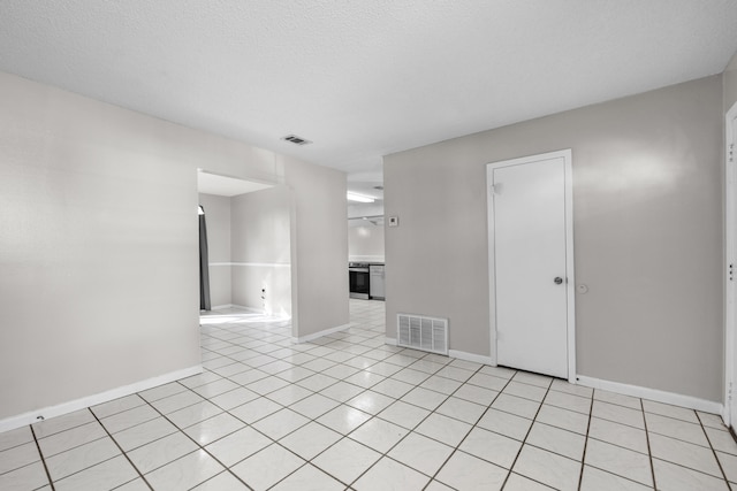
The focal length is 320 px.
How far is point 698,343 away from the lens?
2623 millimetres

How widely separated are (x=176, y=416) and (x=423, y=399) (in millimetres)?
2089

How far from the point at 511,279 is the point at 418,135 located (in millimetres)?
2011

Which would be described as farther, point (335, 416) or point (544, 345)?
point (544, 345)

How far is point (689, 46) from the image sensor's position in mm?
2209

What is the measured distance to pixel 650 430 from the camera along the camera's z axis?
233cm

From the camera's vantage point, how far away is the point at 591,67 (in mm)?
2455

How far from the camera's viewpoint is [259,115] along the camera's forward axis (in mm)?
3230

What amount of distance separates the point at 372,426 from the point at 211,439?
1.17m

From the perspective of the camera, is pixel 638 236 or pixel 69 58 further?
pixel 638 236

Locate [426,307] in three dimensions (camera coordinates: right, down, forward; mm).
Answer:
(774, 828, 4227)

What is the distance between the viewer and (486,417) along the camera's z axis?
254 centimetres

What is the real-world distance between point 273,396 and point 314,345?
1.60m

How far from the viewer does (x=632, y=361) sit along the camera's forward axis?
2885mm

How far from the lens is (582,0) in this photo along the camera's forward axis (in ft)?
5.93

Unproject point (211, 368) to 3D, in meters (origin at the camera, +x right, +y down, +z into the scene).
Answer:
(-1.83, 1.44, 3.70)

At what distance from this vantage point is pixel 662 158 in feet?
9.06

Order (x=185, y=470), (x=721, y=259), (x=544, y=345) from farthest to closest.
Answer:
(x=544, y=345)
(x=721, y=259)
(x=185, y=470)

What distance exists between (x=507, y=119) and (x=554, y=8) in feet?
5.25

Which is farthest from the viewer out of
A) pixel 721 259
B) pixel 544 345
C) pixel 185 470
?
pixel 544 345

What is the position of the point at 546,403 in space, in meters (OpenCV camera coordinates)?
(1.55, 1.38, 2.77)

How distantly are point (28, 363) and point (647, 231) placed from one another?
17.5 ft
